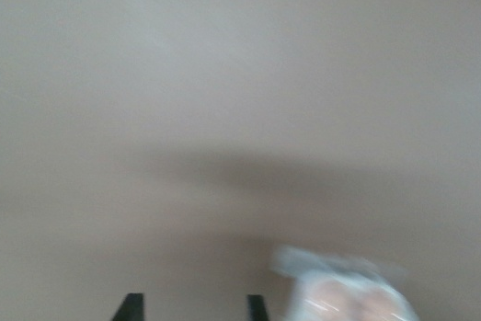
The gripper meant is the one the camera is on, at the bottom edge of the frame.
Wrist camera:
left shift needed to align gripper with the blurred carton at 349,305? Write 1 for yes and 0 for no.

0

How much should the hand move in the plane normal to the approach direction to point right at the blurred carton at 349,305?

Right 13.9 cm, down 7.8 cm.

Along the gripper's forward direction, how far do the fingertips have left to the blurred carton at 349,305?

About 17.8 cm.

